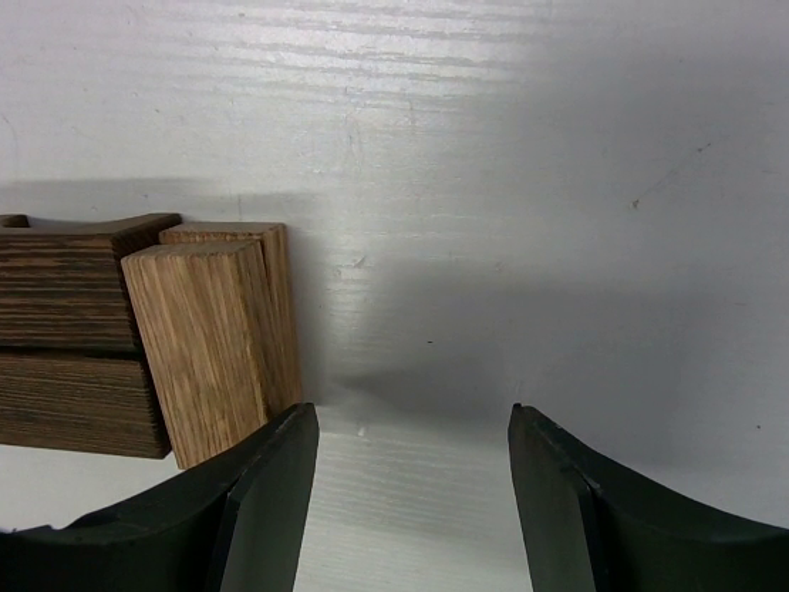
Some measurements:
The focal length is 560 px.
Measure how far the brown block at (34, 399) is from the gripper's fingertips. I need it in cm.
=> 10.1
